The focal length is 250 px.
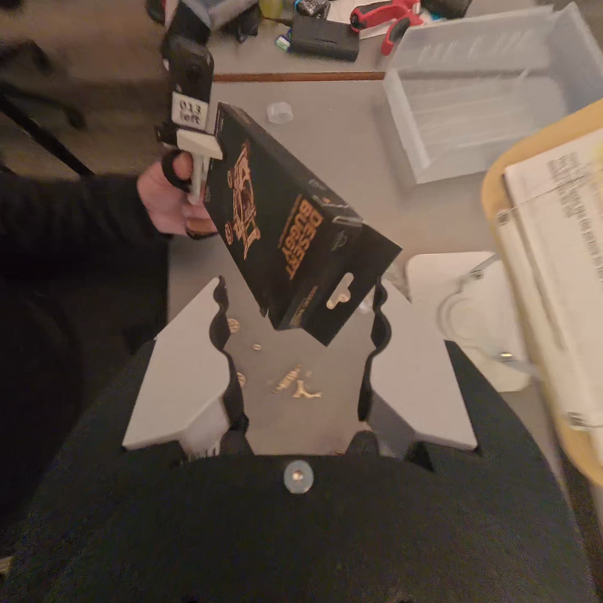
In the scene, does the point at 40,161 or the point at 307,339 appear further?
the point at 40,161

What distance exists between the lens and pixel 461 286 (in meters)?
0.417

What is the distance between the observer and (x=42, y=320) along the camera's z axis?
0.351m

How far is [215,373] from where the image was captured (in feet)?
0.248

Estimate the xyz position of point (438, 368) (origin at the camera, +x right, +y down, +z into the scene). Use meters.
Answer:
(0.042, 0.021, 0.078)

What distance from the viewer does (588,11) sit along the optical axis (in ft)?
4.700

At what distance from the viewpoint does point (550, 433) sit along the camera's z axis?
15.04 inches

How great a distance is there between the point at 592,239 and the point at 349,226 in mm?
249

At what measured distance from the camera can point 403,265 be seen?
1.398 feet

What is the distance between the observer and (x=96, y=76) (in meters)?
1.232

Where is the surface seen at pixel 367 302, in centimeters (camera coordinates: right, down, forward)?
(10.8, 0.2, 41.2)

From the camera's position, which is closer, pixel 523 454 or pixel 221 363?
pixel 523 454

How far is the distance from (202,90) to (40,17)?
1956mm

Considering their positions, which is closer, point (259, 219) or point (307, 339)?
point (259, 219)

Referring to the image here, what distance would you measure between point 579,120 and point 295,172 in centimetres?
27.9

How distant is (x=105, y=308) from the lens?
399mm

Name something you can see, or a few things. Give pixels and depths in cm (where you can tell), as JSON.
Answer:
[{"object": "instruction sheet", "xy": [554, 261], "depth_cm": 23.6}, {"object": "box", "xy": [277, 212], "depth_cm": 16.2}, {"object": "grey table", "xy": [342, 156], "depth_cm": 45.9}, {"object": "white stand", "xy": [457, 293], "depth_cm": 41.5}, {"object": "clear plastic bin", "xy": [489, 91]}, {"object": "ridged stick", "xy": [287, 380], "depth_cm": 38.4}]

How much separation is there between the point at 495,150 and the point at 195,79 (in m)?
0.431
